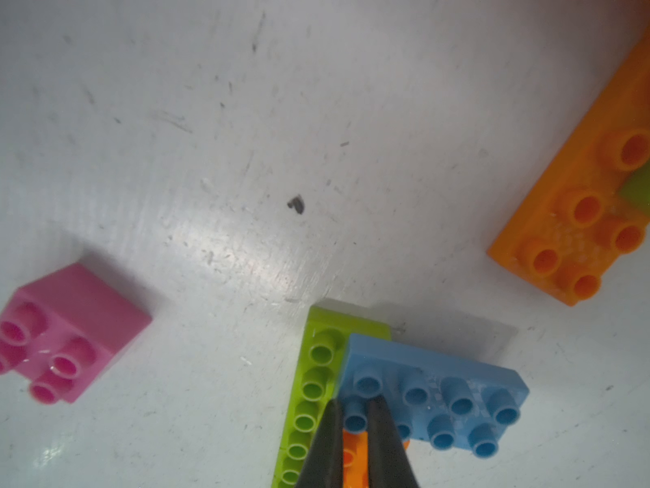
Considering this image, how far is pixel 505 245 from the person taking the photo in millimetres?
88

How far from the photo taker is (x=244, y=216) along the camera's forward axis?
0.090 m

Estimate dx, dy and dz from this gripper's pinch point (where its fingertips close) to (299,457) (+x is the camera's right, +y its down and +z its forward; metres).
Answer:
(-0.016, 0.027, 0.015)

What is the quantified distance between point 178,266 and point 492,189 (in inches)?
4.26

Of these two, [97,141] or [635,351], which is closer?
[97,141]

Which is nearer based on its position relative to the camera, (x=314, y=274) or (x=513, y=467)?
(x=314, y=274)

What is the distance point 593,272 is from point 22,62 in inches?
6.85

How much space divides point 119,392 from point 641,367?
0.223m

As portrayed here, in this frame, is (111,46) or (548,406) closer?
(111,46)

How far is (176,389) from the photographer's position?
0.116 metres

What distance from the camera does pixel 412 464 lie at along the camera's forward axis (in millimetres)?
133

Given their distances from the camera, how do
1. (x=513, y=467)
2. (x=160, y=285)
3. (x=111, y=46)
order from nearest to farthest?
(x=111, y=46), (x=160, y=285), (x=513, y=467)

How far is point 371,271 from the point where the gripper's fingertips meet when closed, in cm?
4.5

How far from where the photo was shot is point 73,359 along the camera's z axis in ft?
0.284

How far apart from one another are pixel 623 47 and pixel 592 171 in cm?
3.1

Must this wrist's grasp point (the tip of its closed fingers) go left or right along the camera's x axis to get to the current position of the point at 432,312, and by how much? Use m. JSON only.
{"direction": "right", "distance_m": 0.035}

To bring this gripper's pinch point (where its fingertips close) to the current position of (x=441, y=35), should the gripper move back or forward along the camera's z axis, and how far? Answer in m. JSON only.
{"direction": "back", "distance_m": 0.020}

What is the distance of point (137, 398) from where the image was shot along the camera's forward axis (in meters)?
0.118

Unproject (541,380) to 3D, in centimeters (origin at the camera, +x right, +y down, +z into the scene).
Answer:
(9.2, 5.4, 11.5)

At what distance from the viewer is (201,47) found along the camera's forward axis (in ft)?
0.244

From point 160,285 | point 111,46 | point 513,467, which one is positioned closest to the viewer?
point 111,46

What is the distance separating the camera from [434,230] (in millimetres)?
92

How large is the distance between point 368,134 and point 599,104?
6.5 centimetres

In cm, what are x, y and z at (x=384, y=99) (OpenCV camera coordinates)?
(1.7, -3.8, 7.8)

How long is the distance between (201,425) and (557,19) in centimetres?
18.4

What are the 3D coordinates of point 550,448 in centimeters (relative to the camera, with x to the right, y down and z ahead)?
(10.9, 9.2, 12.9)

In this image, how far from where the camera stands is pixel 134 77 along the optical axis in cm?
7.7
